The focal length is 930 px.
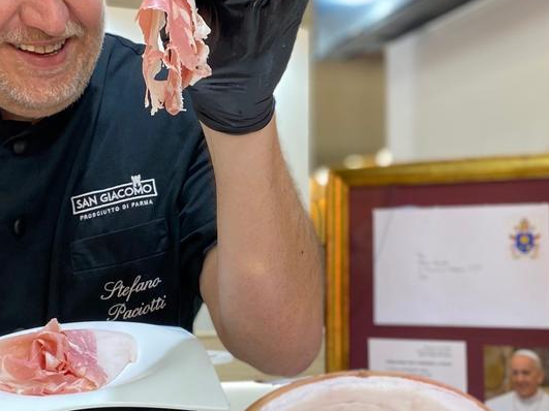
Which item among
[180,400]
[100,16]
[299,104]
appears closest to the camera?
[180,400]

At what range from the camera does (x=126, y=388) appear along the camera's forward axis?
84cm

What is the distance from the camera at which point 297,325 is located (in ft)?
3.44

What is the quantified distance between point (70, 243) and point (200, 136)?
0.70 ft

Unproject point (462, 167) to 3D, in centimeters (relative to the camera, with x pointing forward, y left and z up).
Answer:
(138, -28, 6)

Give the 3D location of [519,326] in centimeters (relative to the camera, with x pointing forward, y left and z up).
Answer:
(133, -35, -17)

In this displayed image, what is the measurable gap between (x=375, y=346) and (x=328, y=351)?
2.9 inches

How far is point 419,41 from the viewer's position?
7.21 ft

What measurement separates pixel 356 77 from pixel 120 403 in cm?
752

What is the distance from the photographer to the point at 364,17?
2.21 m

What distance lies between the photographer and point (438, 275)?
4.55 ft

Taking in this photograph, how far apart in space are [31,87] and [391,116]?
1403 millimetres

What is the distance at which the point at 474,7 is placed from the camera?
1980 millimetres

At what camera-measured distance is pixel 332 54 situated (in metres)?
2.46

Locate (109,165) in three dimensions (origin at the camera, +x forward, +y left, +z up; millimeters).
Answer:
(1144, 204, 49)

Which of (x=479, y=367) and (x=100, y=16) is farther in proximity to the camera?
(x=479, y=367)

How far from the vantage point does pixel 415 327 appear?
1.40 metres

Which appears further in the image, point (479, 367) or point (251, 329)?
point (479, 367)

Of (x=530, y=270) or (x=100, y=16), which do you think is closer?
(x=100, y=16)

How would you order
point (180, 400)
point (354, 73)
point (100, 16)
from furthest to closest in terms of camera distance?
point (354, 73)
point (100, 16)
point (180, 400)

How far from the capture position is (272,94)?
94cm

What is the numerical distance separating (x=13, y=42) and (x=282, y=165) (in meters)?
0.32

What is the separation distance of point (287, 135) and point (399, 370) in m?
0.41
